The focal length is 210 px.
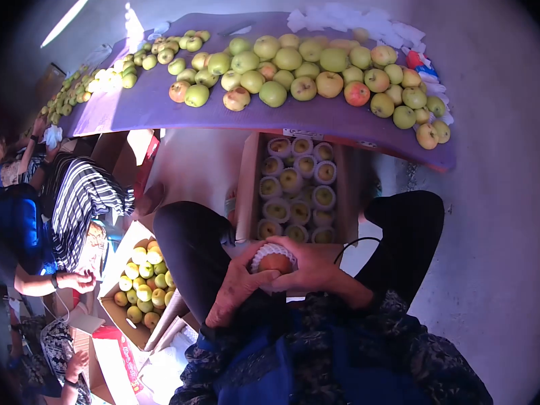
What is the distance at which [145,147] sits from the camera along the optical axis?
2.818 feet

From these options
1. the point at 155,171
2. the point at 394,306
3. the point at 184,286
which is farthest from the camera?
the point at 155,171

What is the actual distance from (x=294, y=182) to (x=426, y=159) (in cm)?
42.4

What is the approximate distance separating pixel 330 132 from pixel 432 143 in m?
0.27

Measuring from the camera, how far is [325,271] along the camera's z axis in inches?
11.51

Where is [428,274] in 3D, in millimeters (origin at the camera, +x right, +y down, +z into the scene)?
(490, 220, 474)

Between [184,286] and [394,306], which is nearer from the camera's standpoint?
[394,306]

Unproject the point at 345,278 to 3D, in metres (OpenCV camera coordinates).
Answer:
(0.116, 0.117, 0.291)

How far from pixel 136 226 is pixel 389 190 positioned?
1063 millimetres

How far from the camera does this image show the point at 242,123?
19.21 inches

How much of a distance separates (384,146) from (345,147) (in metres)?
0.17

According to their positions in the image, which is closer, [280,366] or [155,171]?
[280,366]

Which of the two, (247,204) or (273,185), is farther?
(273,185)

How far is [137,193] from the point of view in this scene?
0.87m

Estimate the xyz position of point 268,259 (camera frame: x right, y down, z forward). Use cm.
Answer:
(-0.3, 9.7, 34.6)

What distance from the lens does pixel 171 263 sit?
1.210ft

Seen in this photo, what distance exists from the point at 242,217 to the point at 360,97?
1.534 feet

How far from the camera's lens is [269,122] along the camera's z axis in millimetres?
483

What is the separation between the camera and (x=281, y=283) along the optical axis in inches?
12.57

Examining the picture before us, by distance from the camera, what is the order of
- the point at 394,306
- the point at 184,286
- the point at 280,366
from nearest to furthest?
the point at 280,366 → the point at 394,306 → the point at 184,286

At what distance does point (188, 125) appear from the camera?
498 millimetres

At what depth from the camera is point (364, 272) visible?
0.43 metres

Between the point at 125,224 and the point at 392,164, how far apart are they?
4.641 feet
